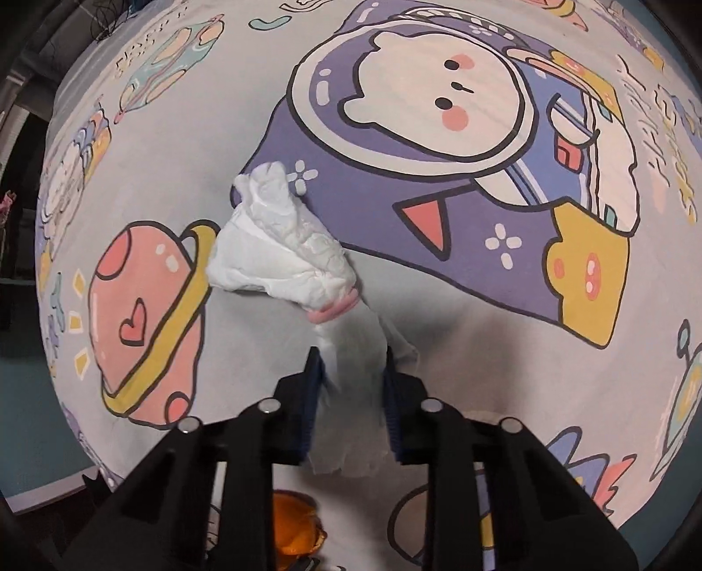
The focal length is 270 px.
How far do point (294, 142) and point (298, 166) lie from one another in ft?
0.058

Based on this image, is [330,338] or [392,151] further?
[392,151]

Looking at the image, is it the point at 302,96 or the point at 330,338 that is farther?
the point at 302,96

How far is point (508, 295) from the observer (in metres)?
0.115

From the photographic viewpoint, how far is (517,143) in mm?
118

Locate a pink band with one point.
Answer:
(336, 307)

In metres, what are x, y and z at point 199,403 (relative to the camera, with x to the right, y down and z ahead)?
(-0.090, 0.070, 0.131)

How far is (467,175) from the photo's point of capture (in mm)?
122

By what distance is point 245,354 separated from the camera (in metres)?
0.129

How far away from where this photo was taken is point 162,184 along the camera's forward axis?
15.3 cm

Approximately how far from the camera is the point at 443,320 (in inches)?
4.68

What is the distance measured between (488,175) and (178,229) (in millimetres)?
186

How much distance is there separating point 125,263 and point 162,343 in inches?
2.97

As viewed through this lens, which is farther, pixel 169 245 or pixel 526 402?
pixel 169 245

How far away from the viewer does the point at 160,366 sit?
13.9 centimetres

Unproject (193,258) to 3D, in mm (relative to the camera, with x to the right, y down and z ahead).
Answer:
(-94, -16, 142)

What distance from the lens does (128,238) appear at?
15.4 centimetres

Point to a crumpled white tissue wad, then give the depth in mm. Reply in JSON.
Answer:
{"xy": [280, 245], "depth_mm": 108}

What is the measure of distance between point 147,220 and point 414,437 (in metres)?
0.208
